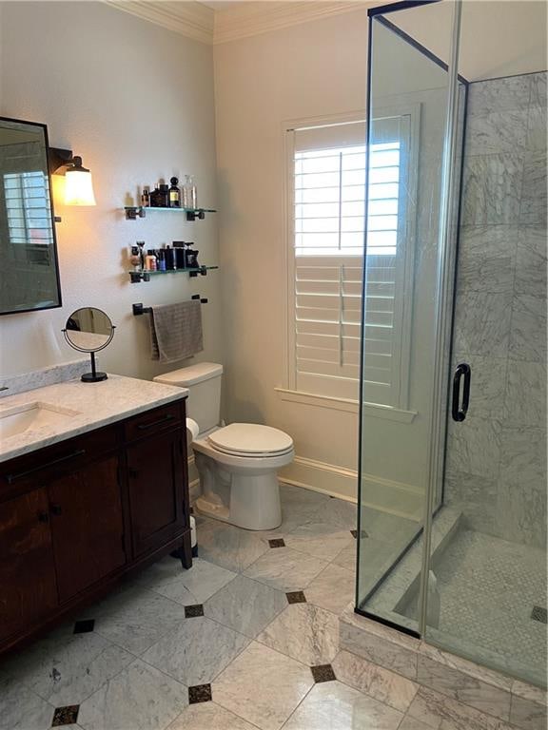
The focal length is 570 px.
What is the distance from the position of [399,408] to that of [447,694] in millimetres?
994

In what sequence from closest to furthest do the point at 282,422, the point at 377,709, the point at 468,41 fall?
1. the point at 377,709
2. the point at 468,41
3. the point at 282,422

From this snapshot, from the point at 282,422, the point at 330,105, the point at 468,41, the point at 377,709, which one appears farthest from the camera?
the point at 282,422

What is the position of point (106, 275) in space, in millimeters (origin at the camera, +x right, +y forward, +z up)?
(-838, 2850, 449)

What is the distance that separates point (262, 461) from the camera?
294 centimetres

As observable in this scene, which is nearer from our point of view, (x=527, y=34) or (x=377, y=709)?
(x=377, y=709)

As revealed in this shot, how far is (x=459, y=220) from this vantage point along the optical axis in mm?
2656

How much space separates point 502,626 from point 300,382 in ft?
5.57

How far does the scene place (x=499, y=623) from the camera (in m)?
2.23

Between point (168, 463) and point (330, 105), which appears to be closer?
point (168, 463)

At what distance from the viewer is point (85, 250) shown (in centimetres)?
273

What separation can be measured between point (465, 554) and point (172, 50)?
2953mm

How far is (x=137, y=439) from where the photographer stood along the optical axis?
2.35m

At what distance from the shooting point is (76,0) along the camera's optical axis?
2.55 meters

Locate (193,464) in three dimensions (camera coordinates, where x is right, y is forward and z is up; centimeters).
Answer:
(-50, 353, -61)

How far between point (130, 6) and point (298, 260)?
1.51 m

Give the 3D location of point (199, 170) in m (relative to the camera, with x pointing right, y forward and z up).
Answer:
(-0.44, 3.37, 1.15)

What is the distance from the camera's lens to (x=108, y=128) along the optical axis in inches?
109

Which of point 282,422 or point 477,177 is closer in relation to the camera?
point 477,177

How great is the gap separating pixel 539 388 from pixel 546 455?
11.9 inches

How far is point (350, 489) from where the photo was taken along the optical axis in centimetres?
340

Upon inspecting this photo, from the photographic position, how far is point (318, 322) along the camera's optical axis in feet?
10.8

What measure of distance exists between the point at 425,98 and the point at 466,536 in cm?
190
